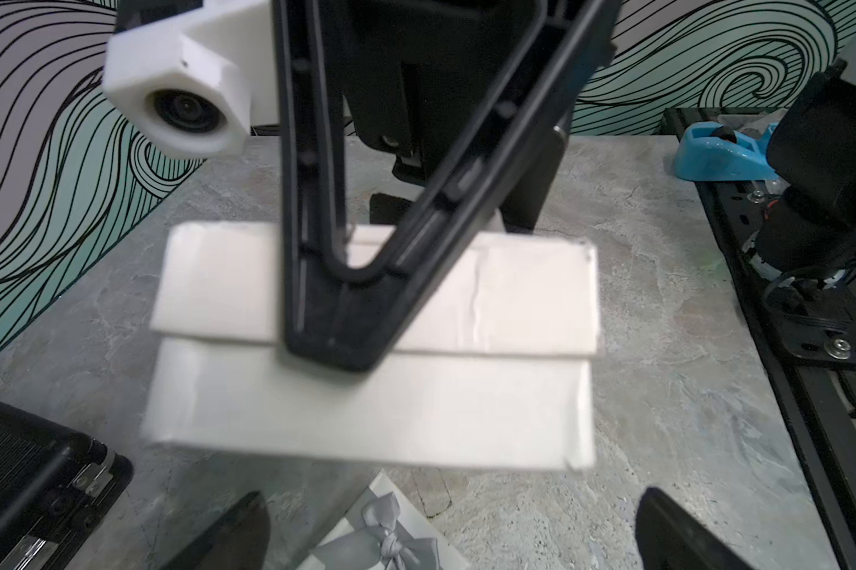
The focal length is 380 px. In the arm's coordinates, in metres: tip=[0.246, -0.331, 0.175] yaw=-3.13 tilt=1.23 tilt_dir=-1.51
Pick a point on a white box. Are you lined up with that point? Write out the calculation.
White box: at (371, 410)
Going straight down, the gripper lands at: (452, 499)
Gap right in the image ≈ -0.005 m
Gap up in the image ≈ -0.002 m
Image right, in the arm's axes = (cos(yaw), sin(yaw)) = (cos(-3.13), sin(-3.13)) = (-1.000, -0.012)
Image up, in the arm's axes = (-sin(yaw), cos(yaw)) = (0.012, -1.000)
Move = gap right × image right + gap up × image up = -0.005 × (-1.000, -0.012) + (-0.002) × (0.012, -1.000) = (0.005, 0.002) m
New position = tip + move = (0.246, -0.331) + (0.005, 0.002) = (0.251, -0.329) m
Length of the move = √(0.005² + 0.002²) = 0.005 m
Lined up (within 0.02 m)? 0.005 < 0.02, so yes
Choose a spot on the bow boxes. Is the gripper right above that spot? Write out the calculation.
Bow boxes: at (382, 555)
Going straight down, the gripper lands at: (452, 499)
Gap right in the image ≈ -0.056 m
Gap up in the image ≈ 0.013 m, after correcting for the viewing angle (in raw pixels, the point is below the landing spot)
Image right, in the arm's axes = (cos(yaw), sin(yaw)) = (cos(-3.13), sin(-3.13)) = (-1.000, -0.012)
Image up, in the arm's axes = (-sin(yaw), cos(yaw)) = (0.012, -1.000)
Move = gap right × image right + gap up × image up = -0.056 × (-1.000, -0.012) + 0.013 × (0.012, -1.000) = (0.056, -0.012) m
New position = tip + move = (0.246, -0.331) + (0.056, -0.012) = (0.302, -0.343) m
Length of the move = √(0.056² + (-0.012)²) = 0.057 m
Lined up (within 0.02 m)? 0.057 ≥ 0.02, so no
